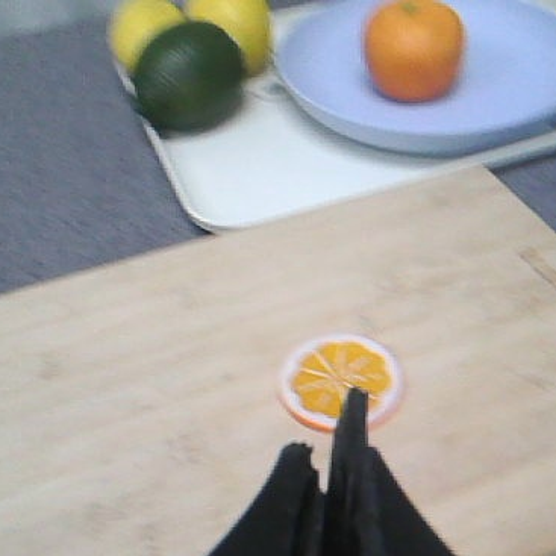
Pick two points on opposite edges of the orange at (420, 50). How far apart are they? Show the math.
Physical span ≈ 6.8 cm
Endpoints: (364, 50), (462, 50)
Span in the image = 462 - 364 = 98 px
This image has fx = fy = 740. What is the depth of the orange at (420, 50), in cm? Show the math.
Distance from the camera = focal length × physical span / span in the image = 740 × 6.8 / 98 = 51.3 cm
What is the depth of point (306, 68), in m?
0.57
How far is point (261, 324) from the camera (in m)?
0.38
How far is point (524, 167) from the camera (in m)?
0.49
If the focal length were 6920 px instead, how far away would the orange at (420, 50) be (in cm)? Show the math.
Distance from the camera = focal length × physical span / span in the image = 6920 × 6.8 / 98 = 480.2 cm
